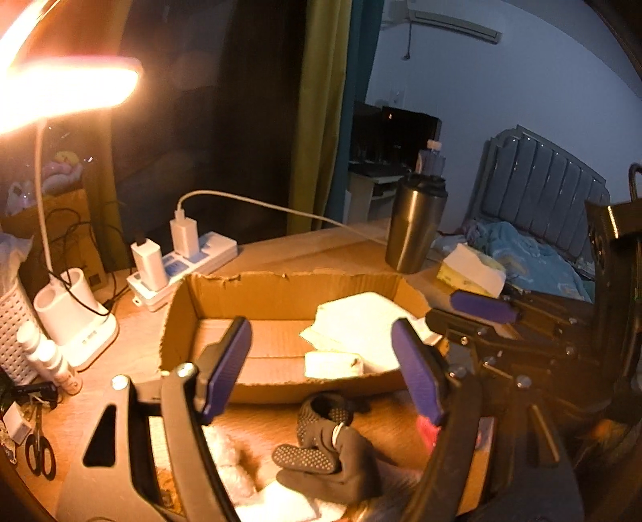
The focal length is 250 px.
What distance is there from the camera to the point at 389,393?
8.79 inches

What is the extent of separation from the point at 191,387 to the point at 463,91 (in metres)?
2.23

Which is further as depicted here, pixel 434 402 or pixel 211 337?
pixel 211 337

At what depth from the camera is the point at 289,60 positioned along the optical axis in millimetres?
676

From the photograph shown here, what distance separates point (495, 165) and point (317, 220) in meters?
1.59

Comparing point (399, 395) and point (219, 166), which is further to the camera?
point (219, 166)

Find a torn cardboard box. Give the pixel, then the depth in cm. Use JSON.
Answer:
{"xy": [280, 295], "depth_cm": 27.6}

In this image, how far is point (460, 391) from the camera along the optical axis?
0.07 meters

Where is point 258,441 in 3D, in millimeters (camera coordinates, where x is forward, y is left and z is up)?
(167, 52, -160)

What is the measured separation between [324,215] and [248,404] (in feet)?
3.13

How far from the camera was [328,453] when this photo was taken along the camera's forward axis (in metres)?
0.14

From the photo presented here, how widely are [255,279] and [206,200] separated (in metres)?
0.55

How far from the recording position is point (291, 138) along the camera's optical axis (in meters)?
0.86

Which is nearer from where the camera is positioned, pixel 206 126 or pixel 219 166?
pixel 206 126

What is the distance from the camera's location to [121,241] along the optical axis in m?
0.36

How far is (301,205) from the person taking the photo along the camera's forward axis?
0.94 metres

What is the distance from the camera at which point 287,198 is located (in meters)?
0.99

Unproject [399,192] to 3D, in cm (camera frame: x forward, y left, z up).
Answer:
(36.8, -12.9, 10.6)
